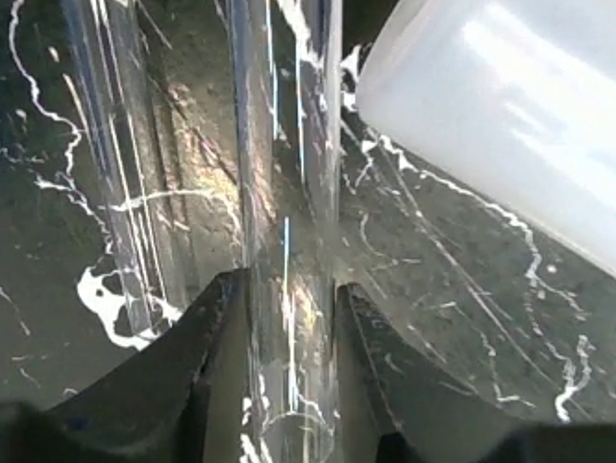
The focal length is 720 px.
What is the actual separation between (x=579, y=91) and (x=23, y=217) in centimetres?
15.8

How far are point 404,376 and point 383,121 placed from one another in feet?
0.246

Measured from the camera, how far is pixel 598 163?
149 millimetres

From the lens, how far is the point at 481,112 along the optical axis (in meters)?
0.147

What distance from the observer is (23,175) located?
0.686 feet

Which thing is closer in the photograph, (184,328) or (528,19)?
(184,328)

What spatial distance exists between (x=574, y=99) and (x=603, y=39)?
1.3 centimetres

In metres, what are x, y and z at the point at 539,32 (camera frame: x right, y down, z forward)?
(0.045, -0.038, 0.137)

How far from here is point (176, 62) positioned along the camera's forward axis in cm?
19.4

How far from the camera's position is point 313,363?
0.526 ft

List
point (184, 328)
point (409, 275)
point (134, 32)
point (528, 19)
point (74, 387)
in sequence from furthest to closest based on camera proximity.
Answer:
point (74, 387) > point (409, 275) > point (134, 32) > point (528, 19) > point (184, 328)

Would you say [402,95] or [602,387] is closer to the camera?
[402,95]

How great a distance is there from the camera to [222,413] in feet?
0.273

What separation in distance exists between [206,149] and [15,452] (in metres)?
0.174

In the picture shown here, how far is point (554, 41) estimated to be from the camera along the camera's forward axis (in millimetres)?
138

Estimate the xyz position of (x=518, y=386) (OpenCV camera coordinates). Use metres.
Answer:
(0.066, 0.048, 0.229)

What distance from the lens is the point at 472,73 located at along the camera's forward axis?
142 mm

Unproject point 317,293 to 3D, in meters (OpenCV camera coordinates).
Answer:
(0.002, 0.013, 0.149)

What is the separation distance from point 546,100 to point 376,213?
0.073 m

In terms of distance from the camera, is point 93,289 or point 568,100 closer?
point 568,100

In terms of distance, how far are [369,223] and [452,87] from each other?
7.1cm

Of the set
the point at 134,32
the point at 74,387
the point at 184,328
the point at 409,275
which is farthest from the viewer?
the point at 74,387

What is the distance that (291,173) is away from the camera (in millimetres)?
135
